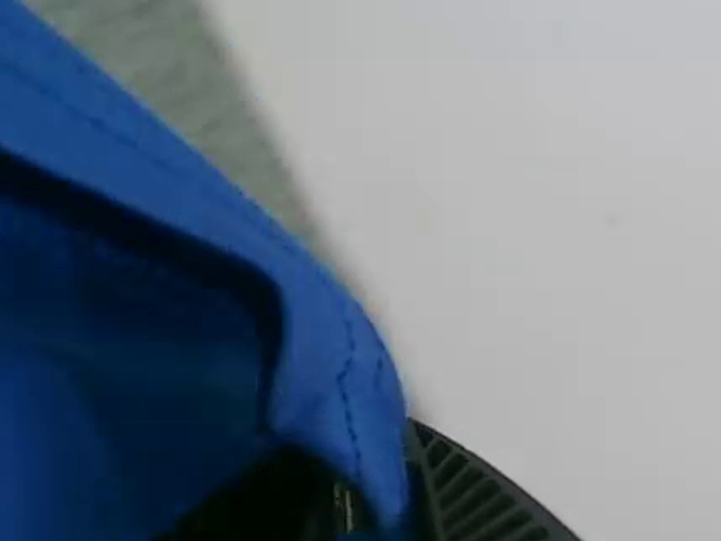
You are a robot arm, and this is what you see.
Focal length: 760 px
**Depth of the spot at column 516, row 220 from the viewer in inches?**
12.3 inches

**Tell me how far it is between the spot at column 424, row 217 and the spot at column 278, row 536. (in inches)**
9.4 inches

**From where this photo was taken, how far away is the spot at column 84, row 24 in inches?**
10.7 inches

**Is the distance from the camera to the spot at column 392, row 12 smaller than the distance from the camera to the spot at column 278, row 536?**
No

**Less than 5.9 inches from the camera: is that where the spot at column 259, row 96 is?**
No

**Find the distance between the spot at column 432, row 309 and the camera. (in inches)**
13.8 inches

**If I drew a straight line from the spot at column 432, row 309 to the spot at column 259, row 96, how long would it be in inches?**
4.8 inches

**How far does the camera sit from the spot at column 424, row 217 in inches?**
13.0 inches

